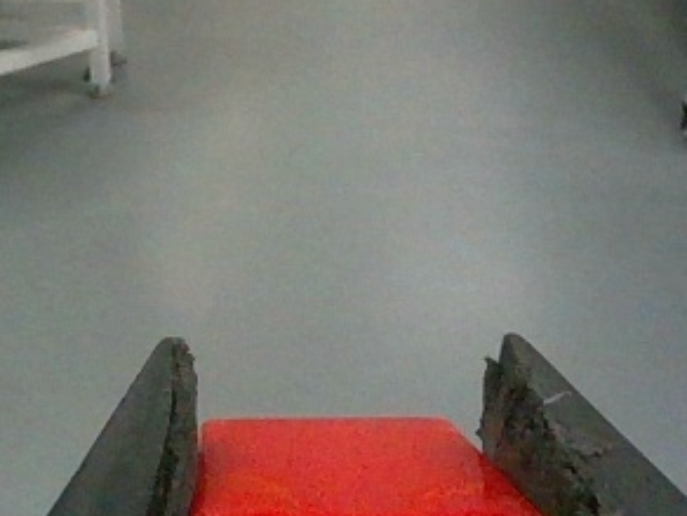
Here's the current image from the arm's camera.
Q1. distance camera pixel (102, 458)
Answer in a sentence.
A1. I'd estimate 3.0 inches.

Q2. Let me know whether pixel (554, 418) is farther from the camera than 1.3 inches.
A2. yep

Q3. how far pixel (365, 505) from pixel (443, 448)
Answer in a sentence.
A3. The distance is about 0.6 inches.

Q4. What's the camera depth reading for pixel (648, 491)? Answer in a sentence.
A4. Its depth is about 3.1 inches.

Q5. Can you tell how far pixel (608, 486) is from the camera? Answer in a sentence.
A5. Its depth is about 3.0 inches.

